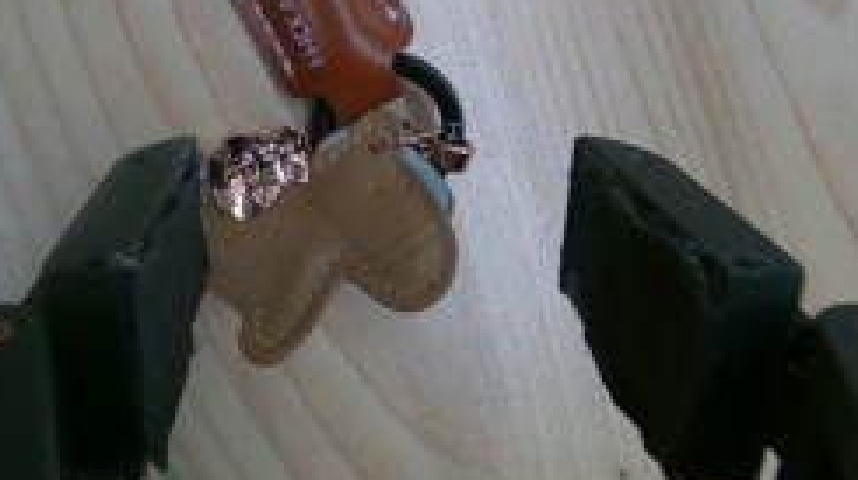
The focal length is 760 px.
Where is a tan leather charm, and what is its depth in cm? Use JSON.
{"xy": [355, 229], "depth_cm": 12.8}
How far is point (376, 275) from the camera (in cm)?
12.6
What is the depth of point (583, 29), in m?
0.147
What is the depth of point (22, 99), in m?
0.137
